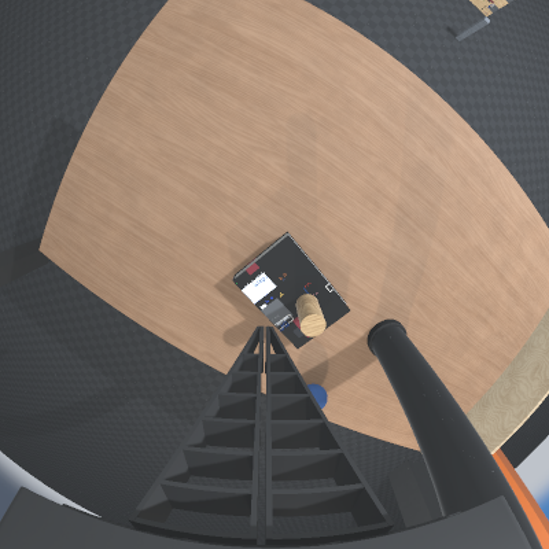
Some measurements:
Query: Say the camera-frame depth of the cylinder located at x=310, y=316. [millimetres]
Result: 463
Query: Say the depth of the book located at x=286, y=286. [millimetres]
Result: 536
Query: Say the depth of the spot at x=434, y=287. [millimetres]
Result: 583
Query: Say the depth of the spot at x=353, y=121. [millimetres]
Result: 473
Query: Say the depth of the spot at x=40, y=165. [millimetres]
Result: 1236
